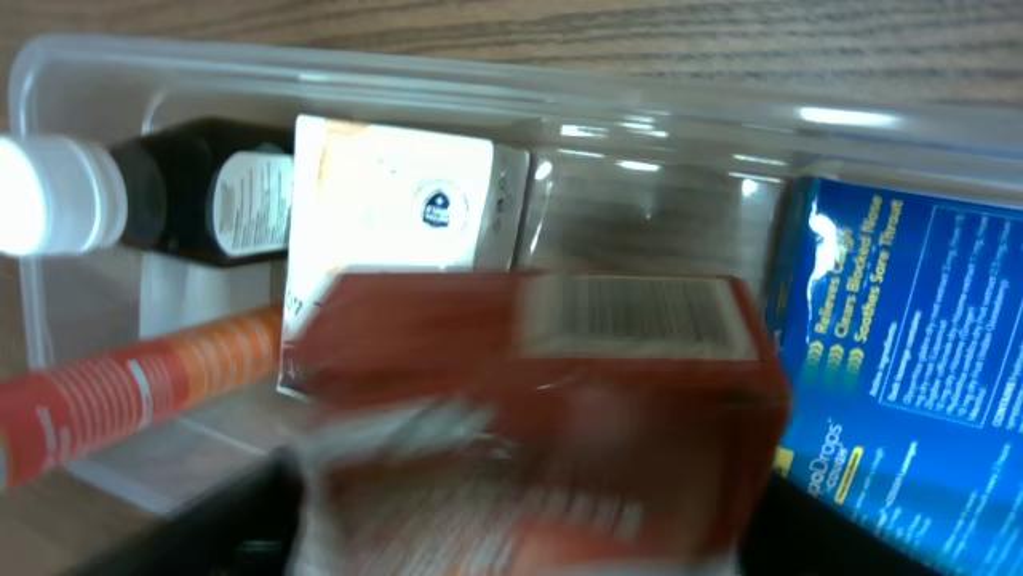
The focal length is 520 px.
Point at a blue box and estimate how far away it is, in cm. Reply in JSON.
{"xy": [897, 304], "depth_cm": 13.5}
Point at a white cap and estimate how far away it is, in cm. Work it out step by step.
Pixel: (61, 183)
Edge pixels: (63, 136), (63, 253)
Size in pixels = 253 - 136 = 117 px
Actual size ~ 3.0 cm
Distance from the camera = focal length * actual size / size in pixels = 520 * 3.0 / 117 = 13.3 cm
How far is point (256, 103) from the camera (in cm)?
23.5
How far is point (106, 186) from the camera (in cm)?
13.5
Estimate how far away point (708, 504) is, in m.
0.080
